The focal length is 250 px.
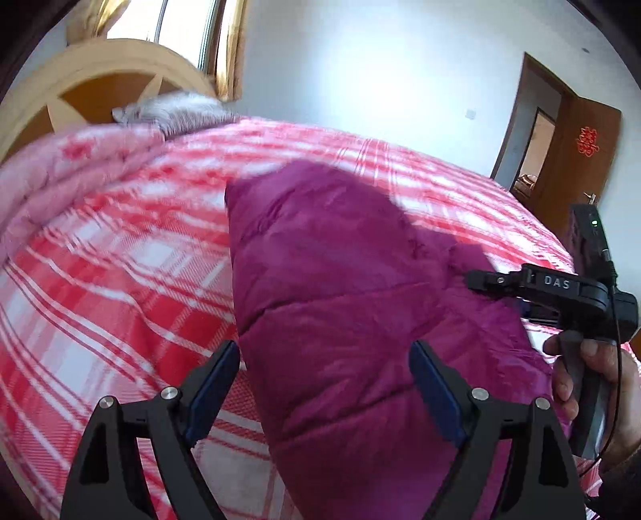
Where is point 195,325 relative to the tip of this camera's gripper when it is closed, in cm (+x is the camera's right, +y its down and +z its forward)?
(-10.8, 0.8, 5.5)

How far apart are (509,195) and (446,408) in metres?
1.110

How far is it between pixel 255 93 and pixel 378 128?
1162mm

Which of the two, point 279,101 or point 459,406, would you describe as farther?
point 279,101

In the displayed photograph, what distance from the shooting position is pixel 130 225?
26.9 cm

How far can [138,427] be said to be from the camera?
0.048 meters

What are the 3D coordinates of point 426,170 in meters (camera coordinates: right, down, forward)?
(0.345, -0.350, 0.719)

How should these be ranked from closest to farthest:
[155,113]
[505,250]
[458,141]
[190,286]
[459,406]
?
[459,406] → [190,286] → [505,250] → [155,113] → [458,141]

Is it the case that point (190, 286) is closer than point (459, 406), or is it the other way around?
point (459, 406)

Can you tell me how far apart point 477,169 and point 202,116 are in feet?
7.329

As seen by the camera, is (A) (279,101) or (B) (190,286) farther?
(A) (279,101)

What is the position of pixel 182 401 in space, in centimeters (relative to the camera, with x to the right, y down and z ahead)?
(-4.6, 4.1, 6.3)

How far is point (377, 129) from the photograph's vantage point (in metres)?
1.821

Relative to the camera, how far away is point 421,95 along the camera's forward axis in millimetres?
1532

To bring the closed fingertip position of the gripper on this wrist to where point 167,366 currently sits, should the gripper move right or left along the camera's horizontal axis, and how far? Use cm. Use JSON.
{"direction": "left", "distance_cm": 12.0}

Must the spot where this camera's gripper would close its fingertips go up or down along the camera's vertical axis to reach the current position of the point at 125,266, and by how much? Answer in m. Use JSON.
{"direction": "up", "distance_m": 0.045}

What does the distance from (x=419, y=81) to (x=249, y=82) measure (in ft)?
4.891

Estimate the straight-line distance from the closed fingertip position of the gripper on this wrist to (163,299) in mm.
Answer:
166

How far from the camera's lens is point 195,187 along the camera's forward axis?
0.376 metres

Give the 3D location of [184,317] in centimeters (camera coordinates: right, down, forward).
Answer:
(-12.1, 3.7, 18.8)

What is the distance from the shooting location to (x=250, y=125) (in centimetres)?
93.6

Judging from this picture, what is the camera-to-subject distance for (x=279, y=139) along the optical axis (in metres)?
0.783

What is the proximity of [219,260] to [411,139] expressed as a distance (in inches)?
84.23

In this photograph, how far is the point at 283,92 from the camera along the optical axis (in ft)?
5.615

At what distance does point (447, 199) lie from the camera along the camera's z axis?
533 mm

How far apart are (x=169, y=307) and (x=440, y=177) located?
0.794 m

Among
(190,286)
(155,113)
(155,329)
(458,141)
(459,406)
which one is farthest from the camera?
(458,141)
